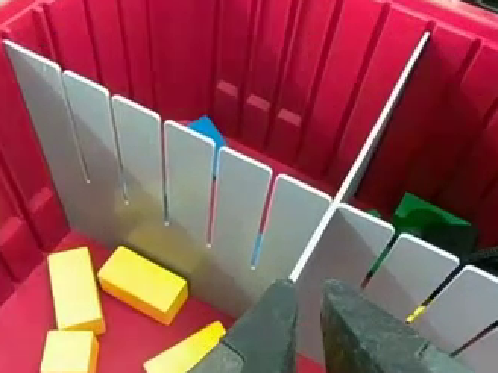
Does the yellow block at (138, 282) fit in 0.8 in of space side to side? no
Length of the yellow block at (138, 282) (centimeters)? Looks like 6.3 cm.
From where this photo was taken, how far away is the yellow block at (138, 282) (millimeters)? Maybe 350 mm.
